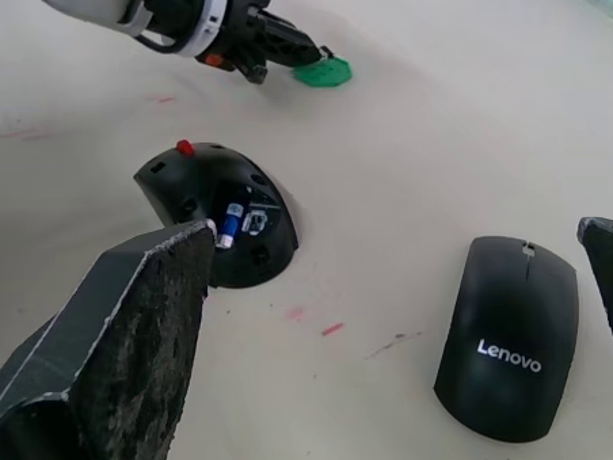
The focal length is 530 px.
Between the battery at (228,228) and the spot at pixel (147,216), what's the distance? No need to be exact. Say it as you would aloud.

Seven centimetres

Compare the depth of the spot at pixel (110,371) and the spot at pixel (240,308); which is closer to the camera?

The spot at pixel (110,371)

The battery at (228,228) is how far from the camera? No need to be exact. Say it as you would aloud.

Twenty-seven centimetres

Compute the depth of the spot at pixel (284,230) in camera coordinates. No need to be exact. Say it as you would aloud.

Twenty-seven centimetres

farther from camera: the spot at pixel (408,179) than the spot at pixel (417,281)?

Yes

